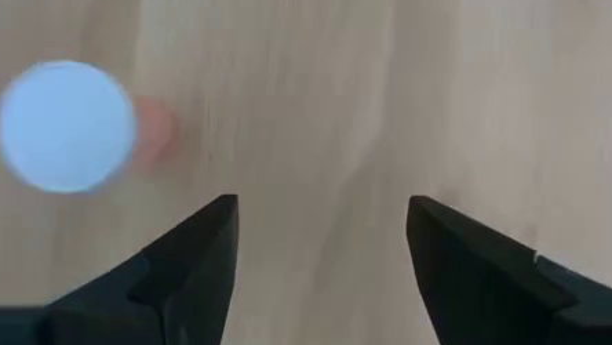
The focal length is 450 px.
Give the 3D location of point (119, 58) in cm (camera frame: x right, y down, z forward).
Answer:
(-6.2, -3.8, 14.4)

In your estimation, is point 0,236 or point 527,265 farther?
point 0,236

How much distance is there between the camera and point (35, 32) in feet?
0.46

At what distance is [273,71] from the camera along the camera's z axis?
14.9 cm

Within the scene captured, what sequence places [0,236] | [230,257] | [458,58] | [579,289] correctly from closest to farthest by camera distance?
[579,289] → [230,257] → [0,236] → [458,58]

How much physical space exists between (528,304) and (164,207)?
0.379ft

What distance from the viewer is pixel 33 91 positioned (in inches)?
3.37

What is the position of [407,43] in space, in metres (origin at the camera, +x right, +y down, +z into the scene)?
(0.045, -0.057, 0.198)

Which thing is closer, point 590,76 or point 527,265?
point 527,265

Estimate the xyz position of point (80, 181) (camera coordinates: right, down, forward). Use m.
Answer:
(-0.045, 0.002, 0.087)

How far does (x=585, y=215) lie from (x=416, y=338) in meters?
0.10

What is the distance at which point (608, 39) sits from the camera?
0.678 feet

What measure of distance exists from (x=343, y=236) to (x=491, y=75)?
107 mm

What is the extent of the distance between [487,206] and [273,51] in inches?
4.84

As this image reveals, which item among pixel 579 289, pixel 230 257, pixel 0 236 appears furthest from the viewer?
pixel 0 236

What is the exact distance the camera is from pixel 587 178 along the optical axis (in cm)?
21.1

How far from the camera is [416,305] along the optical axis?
0.682ft

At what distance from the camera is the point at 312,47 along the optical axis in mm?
150

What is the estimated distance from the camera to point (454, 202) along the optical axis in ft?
0.68

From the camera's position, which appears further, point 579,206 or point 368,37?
point 579,206

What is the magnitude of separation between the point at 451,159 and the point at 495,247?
0.13 m

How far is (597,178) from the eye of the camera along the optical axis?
21.1 cm

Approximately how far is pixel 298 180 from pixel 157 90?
56 millimetres
